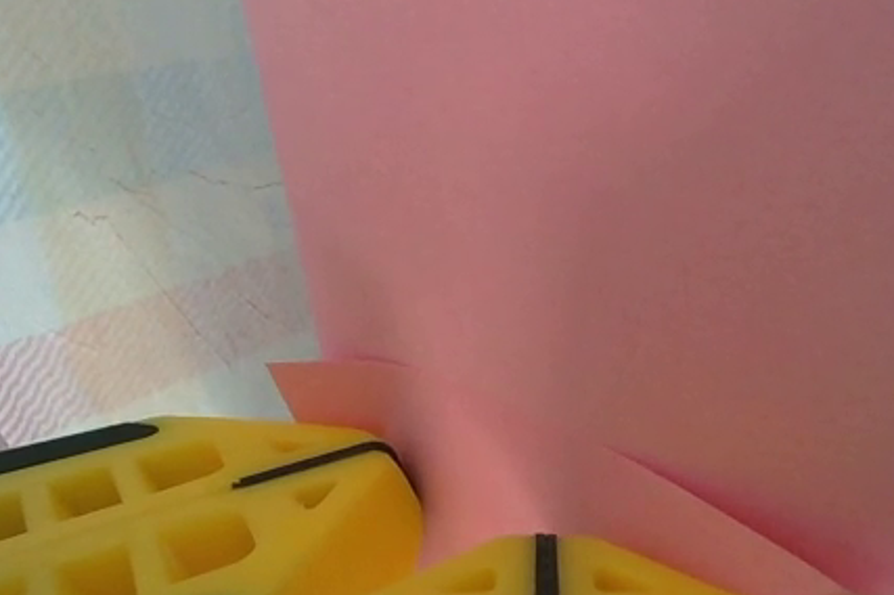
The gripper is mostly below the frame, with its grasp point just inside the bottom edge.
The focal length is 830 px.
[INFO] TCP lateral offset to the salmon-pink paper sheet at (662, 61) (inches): 0.4 to the right
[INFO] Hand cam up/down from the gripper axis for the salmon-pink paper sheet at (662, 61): up
